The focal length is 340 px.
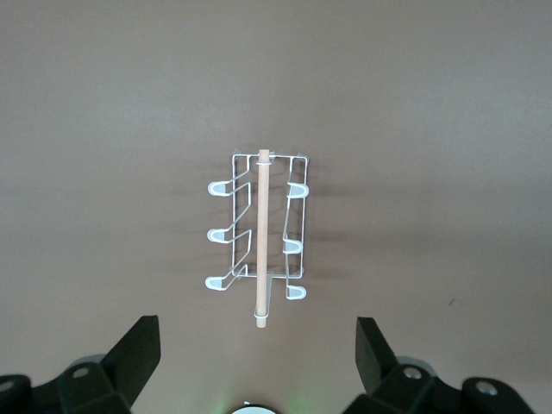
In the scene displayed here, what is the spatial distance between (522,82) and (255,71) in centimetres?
45.4

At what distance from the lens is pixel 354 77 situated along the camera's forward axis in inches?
22.43

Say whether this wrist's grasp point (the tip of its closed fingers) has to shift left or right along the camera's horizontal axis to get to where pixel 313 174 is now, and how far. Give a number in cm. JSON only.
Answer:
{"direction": "right", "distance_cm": 7.3}

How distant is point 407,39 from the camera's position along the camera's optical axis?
0.555 m

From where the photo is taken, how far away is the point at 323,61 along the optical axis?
566 millimetres

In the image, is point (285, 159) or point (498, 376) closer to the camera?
point (285, 159)

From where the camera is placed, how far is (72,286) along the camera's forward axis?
663mm

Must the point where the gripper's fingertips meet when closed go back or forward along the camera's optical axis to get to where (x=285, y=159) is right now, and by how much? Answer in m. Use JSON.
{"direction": "forward", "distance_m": 0.435}

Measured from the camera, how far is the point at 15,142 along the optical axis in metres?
0.609

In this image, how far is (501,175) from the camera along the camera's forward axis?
595 mm

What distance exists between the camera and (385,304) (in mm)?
650

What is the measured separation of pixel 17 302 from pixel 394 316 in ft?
2.488

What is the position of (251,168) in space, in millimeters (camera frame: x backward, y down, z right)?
(-603, -76, -49)

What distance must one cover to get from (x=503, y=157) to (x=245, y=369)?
0.640 meters

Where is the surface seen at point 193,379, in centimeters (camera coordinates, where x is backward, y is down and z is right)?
(-69.8, 35.4, -17.9)

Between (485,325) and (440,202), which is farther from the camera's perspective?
(485,325)

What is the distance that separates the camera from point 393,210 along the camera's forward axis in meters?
0.614

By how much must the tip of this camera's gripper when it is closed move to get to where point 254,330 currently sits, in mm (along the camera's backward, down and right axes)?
(-507, 179, -39)

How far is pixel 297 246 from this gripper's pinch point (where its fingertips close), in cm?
30.7

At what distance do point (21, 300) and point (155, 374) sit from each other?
309mm

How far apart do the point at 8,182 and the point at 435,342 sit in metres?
0.884

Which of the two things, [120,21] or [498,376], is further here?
[498,376]

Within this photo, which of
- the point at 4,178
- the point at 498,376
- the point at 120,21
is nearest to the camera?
the point at 120,21

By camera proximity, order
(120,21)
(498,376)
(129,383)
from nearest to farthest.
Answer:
1. (129,383)
2. (120,21)
3. (498,376)

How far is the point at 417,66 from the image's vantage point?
563mm

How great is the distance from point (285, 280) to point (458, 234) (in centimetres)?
33.6

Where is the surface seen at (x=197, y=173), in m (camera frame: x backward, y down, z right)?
(-0.612, -0.068, -0.148)
